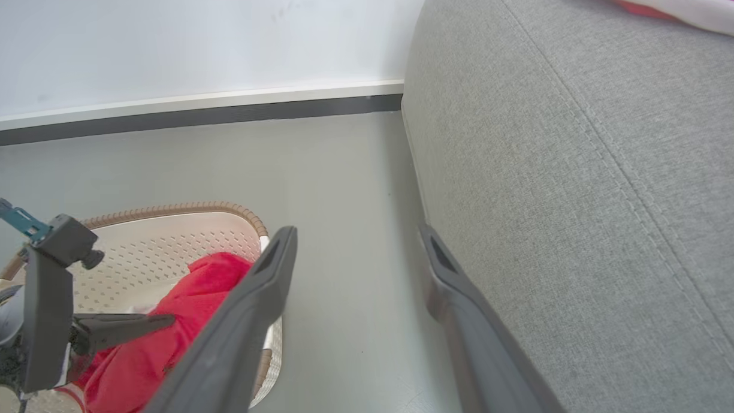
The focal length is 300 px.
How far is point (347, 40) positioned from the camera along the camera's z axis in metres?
0.54

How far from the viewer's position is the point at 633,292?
5.36 inches

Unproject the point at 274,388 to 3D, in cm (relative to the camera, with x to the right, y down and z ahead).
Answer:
(-12.4, 24.3, 37.2)

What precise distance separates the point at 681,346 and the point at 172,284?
0.55 meters

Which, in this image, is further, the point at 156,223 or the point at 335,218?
the point at 335,218

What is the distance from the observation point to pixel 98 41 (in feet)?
1.58

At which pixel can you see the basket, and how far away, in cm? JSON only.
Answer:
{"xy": [180, 210], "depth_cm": 34.8}

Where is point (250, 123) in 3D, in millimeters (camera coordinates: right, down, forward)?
(-250, -177, 638)

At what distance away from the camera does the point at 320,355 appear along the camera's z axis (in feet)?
1.30

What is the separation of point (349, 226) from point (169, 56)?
435mm

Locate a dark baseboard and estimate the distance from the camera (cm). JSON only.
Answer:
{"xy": [192, 117], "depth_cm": 61.7}

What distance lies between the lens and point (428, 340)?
0.40 m

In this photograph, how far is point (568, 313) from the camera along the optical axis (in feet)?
0.52

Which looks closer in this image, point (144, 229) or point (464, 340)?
point (464, 340)

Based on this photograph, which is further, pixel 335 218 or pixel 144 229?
pixel 335 218

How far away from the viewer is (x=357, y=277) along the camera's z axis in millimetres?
456

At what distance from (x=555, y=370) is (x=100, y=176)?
0.77 meters

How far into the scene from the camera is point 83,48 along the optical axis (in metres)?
0.48

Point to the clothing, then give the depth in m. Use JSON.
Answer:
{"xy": [162, 347], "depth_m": 0.311}

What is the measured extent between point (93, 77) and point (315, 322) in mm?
596
